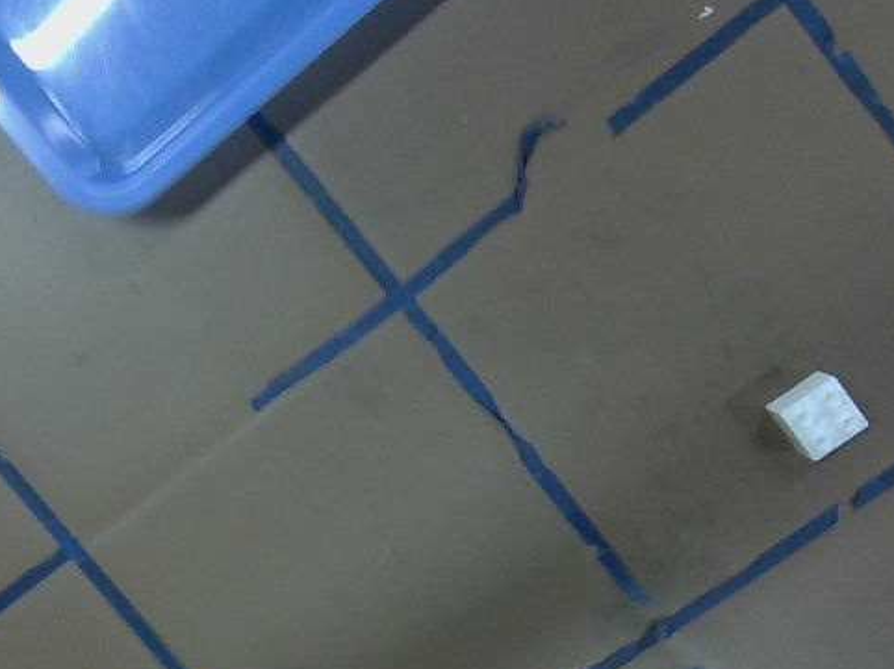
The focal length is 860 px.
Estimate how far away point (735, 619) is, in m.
0.47
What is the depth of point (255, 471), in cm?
48.4
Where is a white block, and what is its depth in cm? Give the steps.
Pixel: (820, 417)
Opposite edges: (797, 386), (838, 445)
Size in the image = sqrt((838 - 797)^2 + (445 - 386)^2) = 72 px
Actual size: about 3.5 cm
Depth = focal length * actual size / size in the image = 860 * 3.5 / 72 = 41.8 cm
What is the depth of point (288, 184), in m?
0.45
